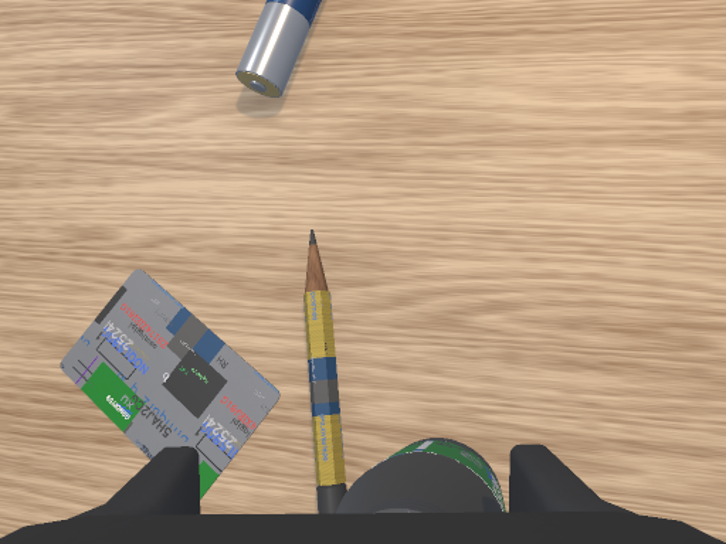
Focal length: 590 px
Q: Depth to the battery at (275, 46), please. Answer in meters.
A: 0.239 meters
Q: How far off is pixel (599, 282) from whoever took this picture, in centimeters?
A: 21.4 centimeters
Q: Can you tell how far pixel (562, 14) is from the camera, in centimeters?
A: 23.8 centimeters
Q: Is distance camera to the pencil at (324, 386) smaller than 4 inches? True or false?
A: false
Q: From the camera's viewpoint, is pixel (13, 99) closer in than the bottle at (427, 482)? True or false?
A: false
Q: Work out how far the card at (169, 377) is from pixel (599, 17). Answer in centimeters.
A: 22.6 centimeters
